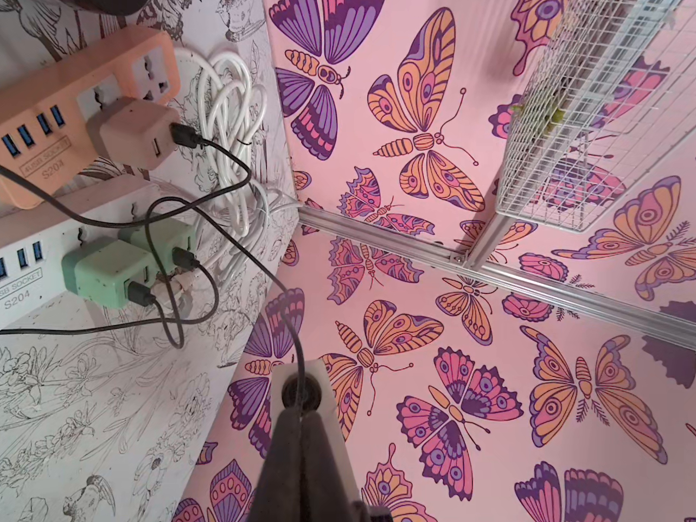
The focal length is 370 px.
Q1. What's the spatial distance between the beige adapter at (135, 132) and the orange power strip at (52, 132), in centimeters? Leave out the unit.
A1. 4.6

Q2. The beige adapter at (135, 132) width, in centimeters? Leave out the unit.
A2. 5.3

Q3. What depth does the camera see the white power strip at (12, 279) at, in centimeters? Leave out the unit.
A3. 21.9

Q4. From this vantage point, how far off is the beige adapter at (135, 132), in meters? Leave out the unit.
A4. 0.228

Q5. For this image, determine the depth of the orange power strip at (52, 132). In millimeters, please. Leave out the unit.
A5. 218

